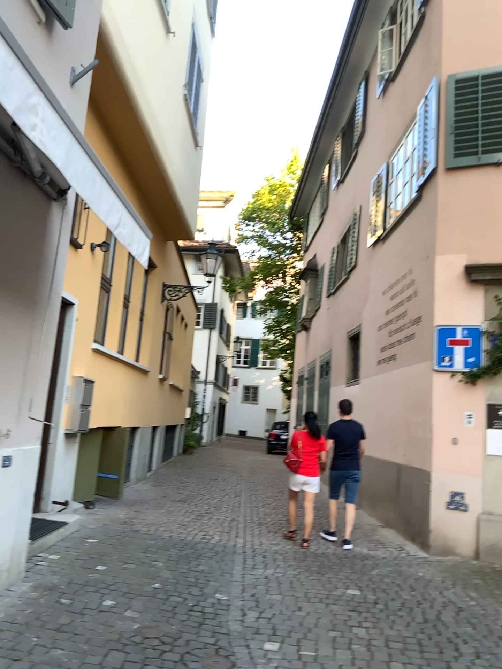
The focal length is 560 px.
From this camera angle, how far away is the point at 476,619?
4.38 metres

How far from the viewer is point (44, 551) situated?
4.80 metres

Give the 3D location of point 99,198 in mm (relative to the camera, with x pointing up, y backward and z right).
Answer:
(726, -3139, -849)

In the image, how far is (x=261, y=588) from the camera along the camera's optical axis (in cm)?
461

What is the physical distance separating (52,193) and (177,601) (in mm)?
3223

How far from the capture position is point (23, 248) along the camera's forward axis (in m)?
3.93

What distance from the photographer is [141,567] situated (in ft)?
15.7

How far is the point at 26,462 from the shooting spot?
4.17m

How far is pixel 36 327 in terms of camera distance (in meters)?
4.12

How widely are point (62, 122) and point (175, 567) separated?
3.88 m

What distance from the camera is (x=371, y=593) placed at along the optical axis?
4738 millimetres

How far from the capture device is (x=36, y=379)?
4191mm

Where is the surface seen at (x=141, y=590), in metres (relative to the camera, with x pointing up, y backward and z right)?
(-2.01, -4.24, -0.83)

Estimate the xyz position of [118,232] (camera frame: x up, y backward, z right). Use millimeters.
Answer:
(628, -3691, -877)

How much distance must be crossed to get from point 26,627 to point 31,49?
382 cm
